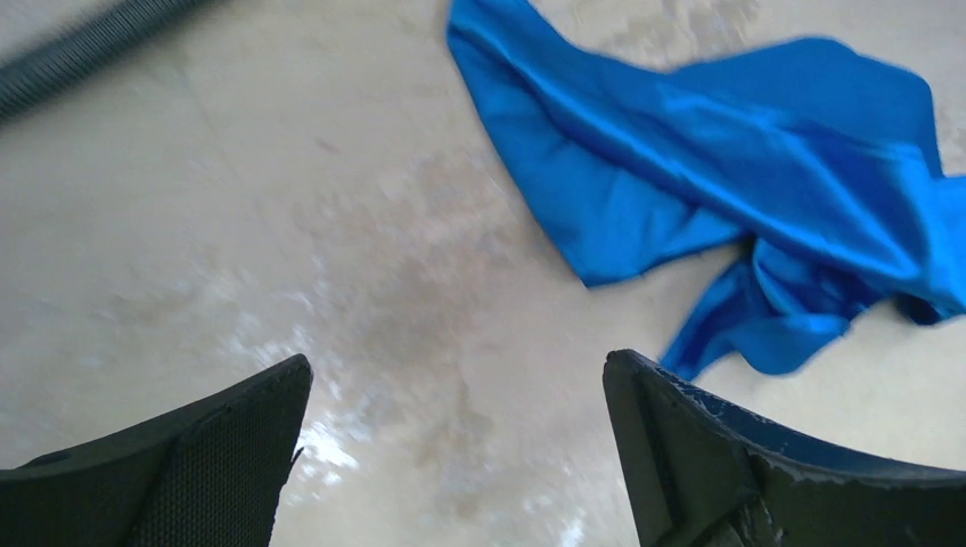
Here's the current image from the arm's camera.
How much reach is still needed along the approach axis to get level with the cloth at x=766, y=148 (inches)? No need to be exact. The cloth is 6 in ahead.
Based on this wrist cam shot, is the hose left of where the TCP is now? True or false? true
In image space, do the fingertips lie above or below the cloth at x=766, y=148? The fingertips appear below the cloth at x=766, y=148 in the frame.
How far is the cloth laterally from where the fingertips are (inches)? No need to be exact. Just about 7 in to the right.
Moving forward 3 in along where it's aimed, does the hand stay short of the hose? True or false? true
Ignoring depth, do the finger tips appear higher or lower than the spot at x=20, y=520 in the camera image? The finger tips are higher in the camera image.
